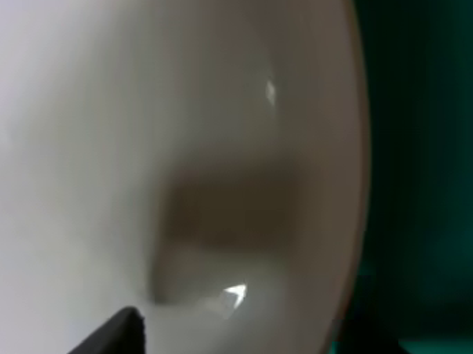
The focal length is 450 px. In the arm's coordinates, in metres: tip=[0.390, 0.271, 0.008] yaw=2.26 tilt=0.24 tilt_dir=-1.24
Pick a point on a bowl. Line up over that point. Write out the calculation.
Bowl: at (85, 112)
Spot straight below the gripper: (239, 329)
Offset right in the picture ~ -0.036 m
Offset up in the picture ~ 0.045 m
Picture right, in the arm's axes = (cos(yaw), sin(yaw)) = (cos(2.26), sin(2.26)) = (-0.636, 0.772)
Picture up, in the arm's axes = (-sin(yaw), cos(yaw)) = (-0.772, -0.636)
Move = offset right * picture right + offset up * picture up = -0.036 * (-0.636, 0.772) + 0.045 * (-0.772, -0.636) = (-0.012, -0.056) m
Goal = tip + move = (0.390, 0.271) + (-0.012, -0.056) = (0.378, 0.215) m
Length of the move = sqrt((-0.012)**2 + (-0.056)**2) = 0.057 m
Lined up before the move (within 0.02 m)? 0.057 >= 0.02, so no
